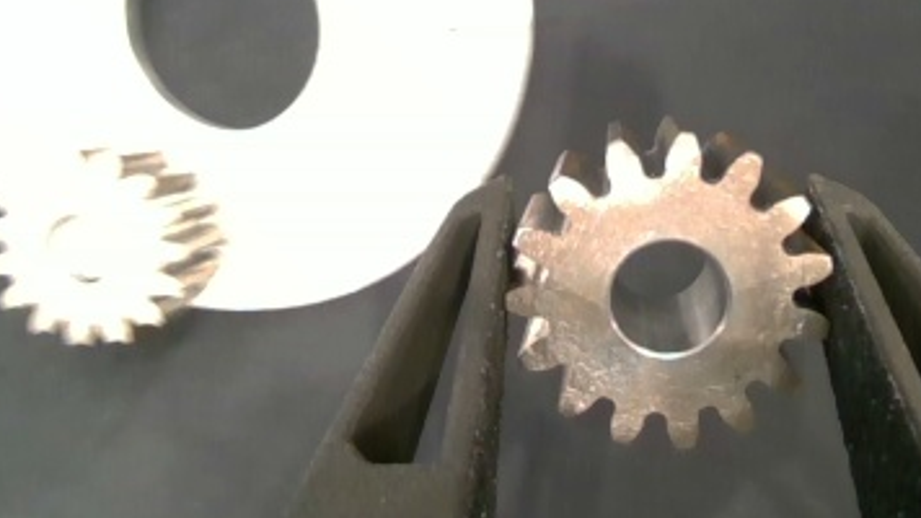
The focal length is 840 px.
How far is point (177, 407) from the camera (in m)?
0.218
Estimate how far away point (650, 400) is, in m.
0.112
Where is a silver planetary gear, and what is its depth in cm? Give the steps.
Position in the image: (660, 345)
Endpoints: (531, 205), (784, 357)
Size in the image = √((784 − 531)² + (357 − 205)²) = 295 px
True size ≈ 3.9 cm
Distance from the camera = focal length × true size / size in the image = 840 × 3.9 / 295 = 11.1 cm
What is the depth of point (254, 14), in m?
0.200
